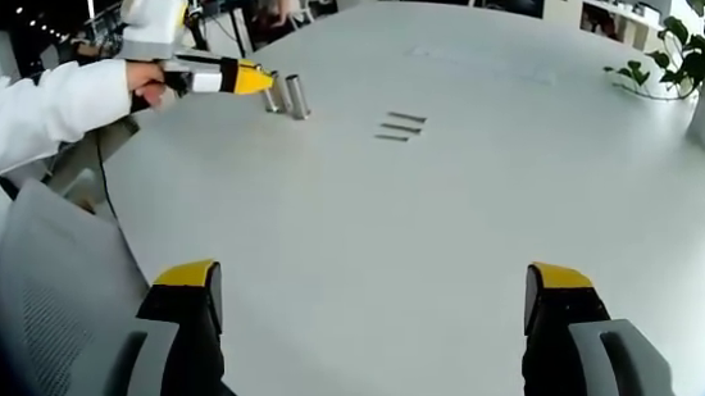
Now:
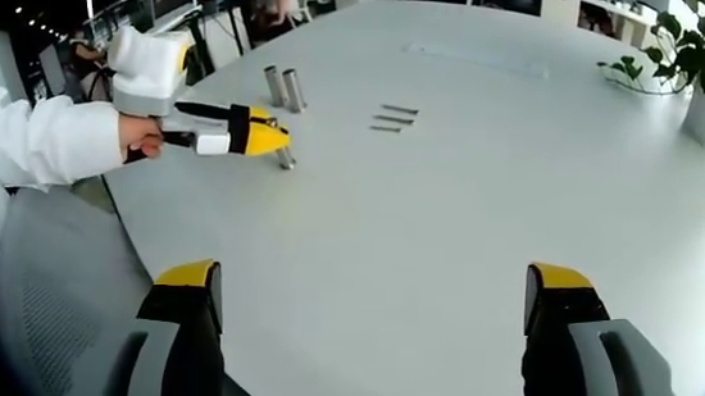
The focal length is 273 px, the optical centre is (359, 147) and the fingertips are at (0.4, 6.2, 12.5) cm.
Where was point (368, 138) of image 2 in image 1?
[374, 146]
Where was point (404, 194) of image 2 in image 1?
[412, 206]
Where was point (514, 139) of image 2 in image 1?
[522, 147]
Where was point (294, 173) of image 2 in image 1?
[298, 179]
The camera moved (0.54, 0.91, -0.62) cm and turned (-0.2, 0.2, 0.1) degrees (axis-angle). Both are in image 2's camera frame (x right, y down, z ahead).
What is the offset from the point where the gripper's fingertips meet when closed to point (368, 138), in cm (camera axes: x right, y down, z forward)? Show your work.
In image 1: (374, 146)
Lens distortion: small
With the camera's turn undone = (374, 146) rotated by (0.2, -0.2, -0.1) degrees = (373, 145)
Shift in y = 145 − 138 = 7 px, too small to triangulate
Depth ≈ 32.8 cm
Right of the camera = (x − centre x) × depth / focal length = (368 − 359) × 32.8 / 273 = 1.1 cm
Down from the camera = (y − centre y) × depth / focal length = (138 − 147) × 32.8 / 273 = -1.1 cm
From the fingertips = (right, down, depth) − fingertips = (1.1, -1.1, 32.8) − (0.4, 6.2, 12.5) = (0.7, -7.3, 20.3) cm
If I closed now, would that point be between the fingertips? no
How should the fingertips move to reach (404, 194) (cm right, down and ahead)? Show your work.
In image 1: (412, 206)
Lens distortion: too large to triangulate
Depth ≈ 25.5 cm
Right of the camera = (x − centre x) × depth / focal length = (404 − 359) × 25.5 / 273 = 4.2 cm
Down from the camera = (y − centre y) × depth / focal length = (194 − 147) × 25.5 / 273 = 4.4 cm
From the fingertips = (right, down, depth) − fingertips = (4.2, 4.4, 25.5) − (0.4, 6.2, 12.5) = (3.8, -1.8, 13.0) cm
If I closed now, would that point be between the fingertips? no
